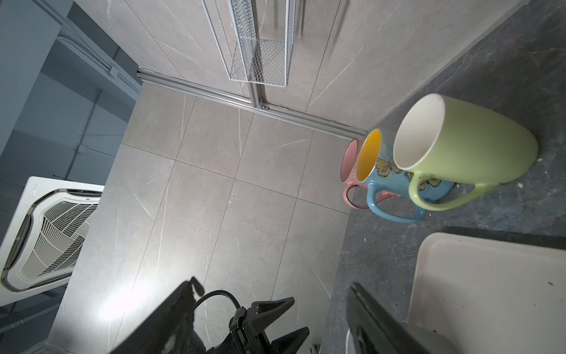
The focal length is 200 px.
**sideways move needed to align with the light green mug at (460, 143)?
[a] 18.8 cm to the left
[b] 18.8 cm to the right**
b

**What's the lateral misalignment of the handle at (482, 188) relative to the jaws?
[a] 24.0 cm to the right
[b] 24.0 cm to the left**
a

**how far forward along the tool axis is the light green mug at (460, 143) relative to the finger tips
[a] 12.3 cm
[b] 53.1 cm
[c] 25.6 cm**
a

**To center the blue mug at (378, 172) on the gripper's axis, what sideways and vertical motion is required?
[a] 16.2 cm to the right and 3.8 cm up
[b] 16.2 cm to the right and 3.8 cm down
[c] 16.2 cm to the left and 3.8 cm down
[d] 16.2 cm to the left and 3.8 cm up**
b

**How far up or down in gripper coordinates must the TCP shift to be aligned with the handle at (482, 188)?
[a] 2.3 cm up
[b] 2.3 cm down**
b

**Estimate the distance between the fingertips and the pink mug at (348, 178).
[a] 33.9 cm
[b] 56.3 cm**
a

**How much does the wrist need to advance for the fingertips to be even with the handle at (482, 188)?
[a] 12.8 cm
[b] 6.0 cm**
a

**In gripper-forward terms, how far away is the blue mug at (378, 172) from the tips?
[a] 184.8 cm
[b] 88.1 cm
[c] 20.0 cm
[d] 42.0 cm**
c

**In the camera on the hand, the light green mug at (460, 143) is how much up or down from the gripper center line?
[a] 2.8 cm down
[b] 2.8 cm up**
b

